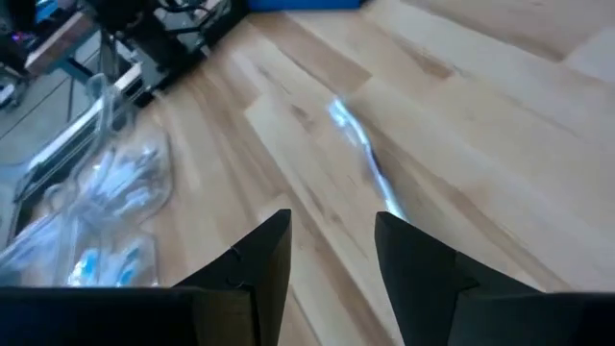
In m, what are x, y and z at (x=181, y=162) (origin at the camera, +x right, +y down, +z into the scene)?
(-0.168, -0.017, 0.404)

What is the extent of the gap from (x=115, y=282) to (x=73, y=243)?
11.7 centimetres

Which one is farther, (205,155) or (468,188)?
(205,155)

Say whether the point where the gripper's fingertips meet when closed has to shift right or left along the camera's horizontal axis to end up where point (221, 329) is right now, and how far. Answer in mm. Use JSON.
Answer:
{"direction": "left", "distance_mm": 22}

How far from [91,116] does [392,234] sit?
67.5cm

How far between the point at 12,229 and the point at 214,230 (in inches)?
16.75

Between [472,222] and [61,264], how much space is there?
46.3 cm

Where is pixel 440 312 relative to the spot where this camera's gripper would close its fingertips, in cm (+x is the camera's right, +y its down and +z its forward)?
(1.8, 1.0, -4.4)

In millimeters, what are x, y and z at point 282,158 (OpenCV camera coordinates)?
(-28, -19, 322)

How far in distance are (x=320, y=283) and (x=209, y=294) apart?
21.2 centimetres

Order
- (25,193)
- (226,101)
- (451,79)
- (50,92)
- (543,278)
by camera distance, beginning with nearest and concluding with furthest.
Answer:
1. (543,278)
2. (451,79)
3. (226,101)
4. (25,193)
5. (50,92)

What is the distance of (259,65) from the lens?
0.427m

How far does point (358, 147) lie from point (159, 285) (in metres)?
0.244

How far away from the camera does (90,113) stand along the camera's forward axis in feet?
1.963

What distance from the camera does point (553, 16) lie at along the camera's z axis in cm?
25.5

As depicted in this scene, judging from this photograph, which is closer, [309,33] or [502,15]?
[502,15]

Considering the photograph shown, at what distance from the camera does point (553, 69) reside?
0.233 metres

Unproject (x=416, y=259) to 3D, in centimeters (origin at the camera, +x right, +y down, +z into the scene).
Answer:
(2.6, 2.0, 7.5)

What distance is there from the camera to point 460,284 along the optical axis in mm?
60

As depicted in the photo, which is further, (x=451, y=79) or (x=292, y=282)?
(x=451, y=79)

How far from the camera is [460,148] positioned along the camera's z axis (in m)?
0.237

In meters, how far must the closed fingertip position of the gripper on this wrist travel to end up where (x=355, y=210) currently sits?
0.147

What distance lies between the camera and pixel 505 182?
0.686ft

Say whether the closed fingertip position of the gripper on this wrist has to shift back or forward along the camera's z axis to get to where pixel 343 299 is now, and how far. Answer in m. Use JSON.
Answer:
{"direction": "forward", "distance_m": 0.113}

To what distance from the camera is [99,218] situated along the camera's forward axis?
382 mm

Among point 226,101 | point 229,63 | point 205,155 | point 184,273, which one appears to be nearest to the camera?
point 184,273

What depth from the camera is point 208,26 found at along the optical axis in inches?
19.99
